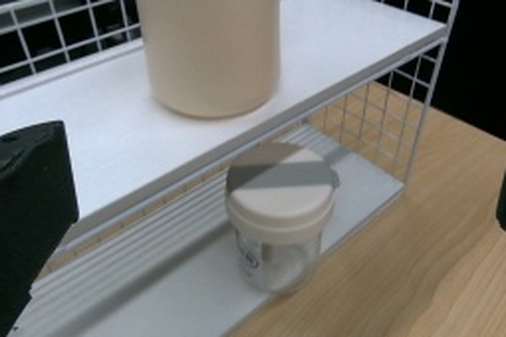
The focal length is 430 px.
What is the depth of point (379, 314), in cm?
37.5
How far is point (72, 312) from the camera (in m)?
0.362
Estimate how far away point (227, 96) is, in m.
0.244
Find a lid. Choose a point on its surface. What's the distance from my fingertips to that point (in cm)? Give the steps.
Where the fingertips would meet: at (294, 152), depth ≈ 11.2 cm
Lid: at (280, 177), depth ≈ 31.8 cm
Ahead = object depth - fingertip depth = 31.8 - 11.2 = 20.6 cm
Right of the fingertips ≈ 0.8 cm
Down from the fingertips ≈ 2.2 cm
Straight-line distance = √(ahead² + right² + down²) = √(20.6² + 0.8² + 2.2²) = 20.7 cm
